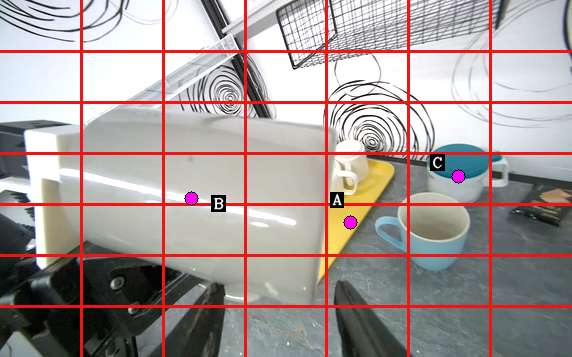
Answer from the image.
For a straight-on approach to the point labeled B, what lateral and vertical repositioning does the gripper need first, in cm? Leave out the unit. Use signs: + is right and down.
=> -3.2, -4.7
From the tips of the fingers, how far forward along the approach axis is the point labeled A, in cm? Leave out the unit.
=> 29.7
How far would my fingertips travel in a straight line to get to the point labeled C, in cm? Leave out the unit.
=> 39.9
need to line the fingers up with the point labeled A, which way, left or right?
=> right
